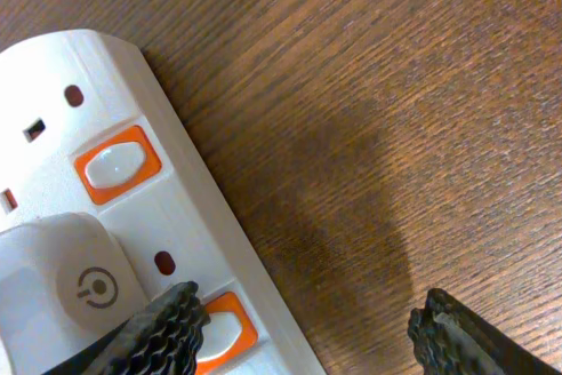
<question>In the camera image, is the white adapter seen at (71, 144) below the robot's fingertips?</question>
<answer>No.</answer>
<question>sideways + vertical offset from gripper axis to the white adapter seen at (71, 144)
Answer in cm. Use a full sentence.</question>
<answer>To line the gripper up with the white adapter seen at (71, 144) in its own frame, it should move 7 cm left and 3 cm up.</answer>
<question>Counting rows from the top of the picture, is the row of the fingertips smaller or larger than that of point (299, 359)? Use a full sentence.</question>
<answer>The row number is smaller for the fingertips.</answer>
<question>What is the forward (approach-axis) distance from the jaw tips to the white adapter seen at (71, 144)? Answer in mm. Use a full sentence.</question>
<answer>The remaining forward travel before the fingers are even with the white adapter seen at (71, 144) is 28 mm.</answer>
